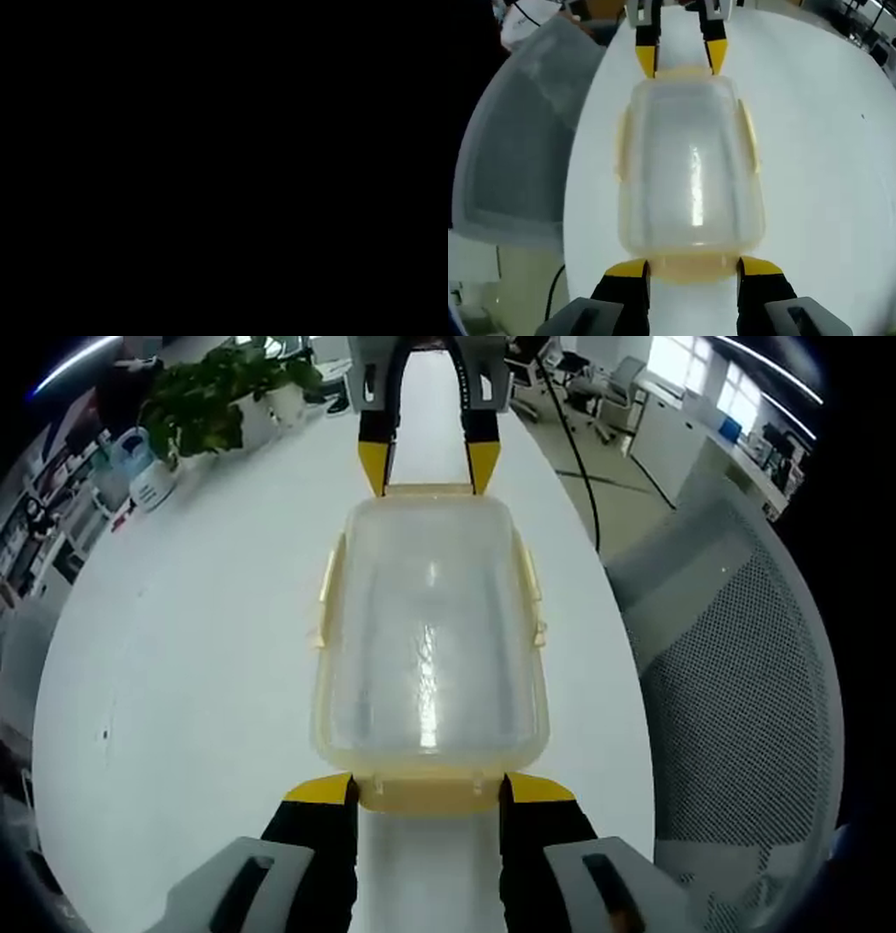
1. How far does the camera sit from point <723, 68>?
about 28.3 cm
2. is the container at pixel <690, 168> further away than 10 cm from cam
yes
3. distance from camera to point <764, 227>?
about 18.6 cm
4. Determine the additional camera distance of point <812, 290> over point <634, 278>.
about 6.3 cm
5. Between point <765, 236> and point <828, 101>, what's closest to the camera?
point <765, 236>
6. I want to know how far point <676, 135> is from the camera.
about 20.2 cm
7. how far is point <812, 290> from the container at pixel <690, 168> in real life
about 23.9 cm
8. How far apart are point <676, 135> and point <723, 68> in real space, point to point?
about 18.7 cm
